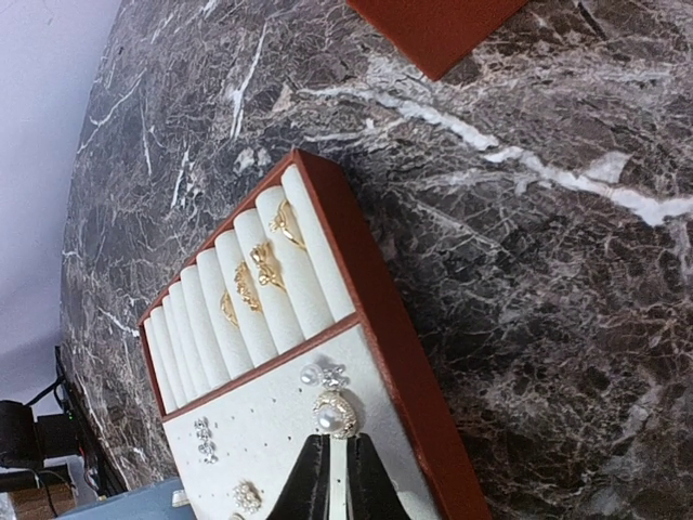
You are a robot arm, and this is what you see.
Operator: How far is the flat brown tray @ column 381, row 325 located from the point at column 491, row 241, in cm? Reply in plain English.
Robot: About 4.0 cm apart.
Operator: How far is the point at column 116, row 62 located from the mixed jewelry @ column 206, row 439, in cm? Reply in plain English.
Robot: About 47.7 cm apart.
Operator: How far is the point at column 381, row 503 located from the point at column 302, row 98, in cm? Reply in plain English.
Robot: About 15.3 cm apart.
Operator: How far is the point at column 316, row 343 located from the point at column 253, row 492, in cm? Reply in plain English.
Robot: About 7.6 cm apart.
Operator: Report the depth value at the flat brown tray @ column 381, row 325. Report lengths in cm. Reply in plain English.
Robot: 10.4 cm, roughly.
